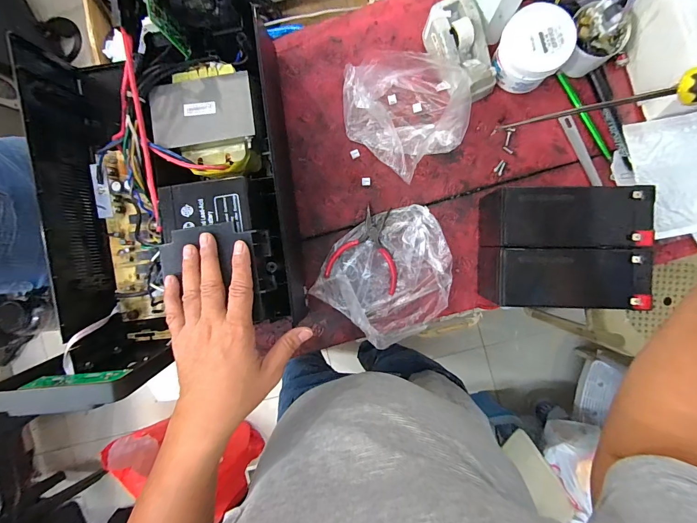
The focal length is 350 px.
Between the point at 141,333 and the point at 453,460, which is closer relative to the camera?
the point at 453,460

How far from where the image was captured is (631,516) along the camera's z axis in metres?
0.241

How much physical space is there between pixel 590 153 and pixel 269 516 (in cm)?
52.9

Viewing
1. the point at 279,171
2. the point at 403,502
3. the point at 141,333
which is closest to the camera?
the point at 403,502

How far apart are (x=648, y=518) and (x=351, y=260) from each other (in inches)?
13.74

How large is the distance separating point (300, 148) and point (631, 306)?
422 mm

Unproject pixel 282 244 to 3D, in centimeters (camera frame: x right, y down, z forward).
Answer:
(-7.3, -1.9, 38.0)

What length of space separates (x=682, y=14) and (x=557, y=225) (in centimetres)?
24.0

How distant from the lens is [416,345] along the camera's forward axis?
4.139 feet

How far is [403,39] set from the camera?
452mm

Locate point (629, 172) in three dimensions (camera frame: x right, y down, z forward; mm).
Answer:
(346, -110, 426)

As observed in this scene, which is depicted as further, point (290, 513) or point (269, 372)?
point (269, 372)

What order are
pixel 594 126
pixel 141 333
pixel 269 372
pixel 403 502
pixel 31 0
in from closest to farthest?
pixel 403 502 → pixel 269 372 → pixel 594 126 → pixel 141 333 → pixel 31 0

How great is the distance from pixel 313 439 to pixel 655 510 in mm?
268

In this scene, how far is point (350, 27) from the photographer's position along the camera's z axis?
0.459 meters

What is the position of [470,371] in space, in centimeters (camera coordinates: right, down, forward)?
(45.5, 41.0, 130.8)

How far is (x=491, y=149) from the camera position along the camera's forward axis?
1.473 ft

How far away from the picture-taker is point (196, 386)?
313 mm

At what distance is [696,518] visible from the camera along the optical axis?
0.224 m

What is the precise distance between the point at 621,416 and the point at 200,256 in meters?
0.415

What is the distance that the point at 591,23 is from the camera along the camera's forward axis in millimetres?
380

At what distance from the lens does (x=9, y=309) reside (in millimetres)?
1291

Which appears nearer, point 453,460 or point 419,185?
point 453,460
